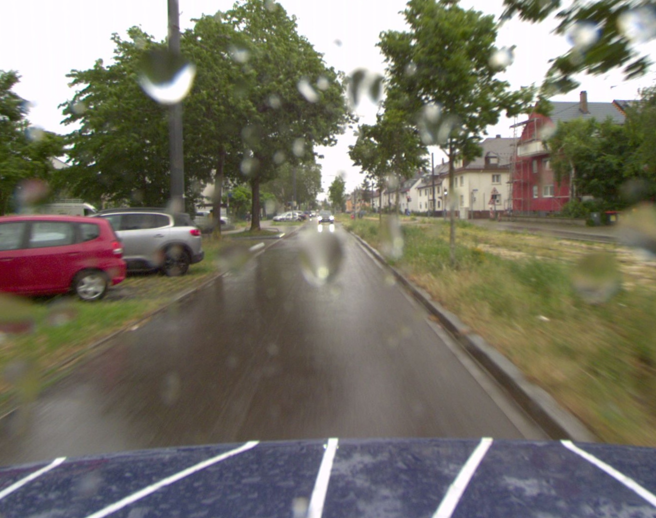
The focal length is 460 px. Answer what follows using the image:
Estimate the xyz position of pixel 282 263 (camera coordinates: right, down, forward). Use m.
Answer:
(-1.45, 0.10, 14.79)

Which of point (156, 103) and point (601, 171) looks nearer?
point (156, 103)

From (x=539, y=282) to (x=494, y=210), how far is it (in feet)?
152

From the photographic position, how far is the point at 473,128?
27.9ft

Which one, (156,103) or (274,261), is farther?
(156,103)

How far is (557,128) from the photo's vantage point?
3910 centimetres

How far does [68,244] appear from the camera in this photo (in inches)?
353

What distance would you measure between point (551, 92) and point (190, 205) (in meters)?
29.5

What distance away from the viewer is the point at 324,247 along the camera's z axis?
2015cm

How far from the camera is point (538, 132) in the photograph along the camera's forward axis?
151 feet

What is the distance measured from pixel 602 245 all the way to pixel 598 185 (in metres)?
21.5

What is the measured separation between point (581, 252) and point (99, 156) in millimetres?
25574

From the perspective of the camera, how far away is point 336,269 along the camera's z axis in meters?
12.7

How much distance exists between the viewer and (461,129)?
8716mm

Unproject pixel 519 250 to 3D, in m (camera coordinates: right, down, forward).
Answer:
(7.26, -0.38, 17.16)

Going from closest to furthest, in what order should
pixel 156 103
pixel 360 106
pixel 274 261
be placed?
pixel 274 261 → pixel 156 103 → pixel 360 106

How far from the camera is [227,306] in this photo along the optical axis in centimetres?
839

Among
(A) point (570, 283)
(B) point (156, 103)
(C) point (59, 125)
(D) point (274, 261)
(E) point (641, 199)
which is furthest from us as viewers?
(E) point (641, 199)

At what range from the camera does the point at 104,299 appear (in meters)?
8.31

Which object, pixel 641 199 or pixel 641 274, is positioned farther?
pixel 641 199

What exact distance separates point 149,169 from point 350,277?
17.6 m

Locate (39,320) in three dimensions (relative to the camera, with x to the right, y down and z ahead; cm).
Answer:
(-416, 86, 677)

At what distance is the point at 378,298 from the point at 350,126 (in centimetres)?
2247
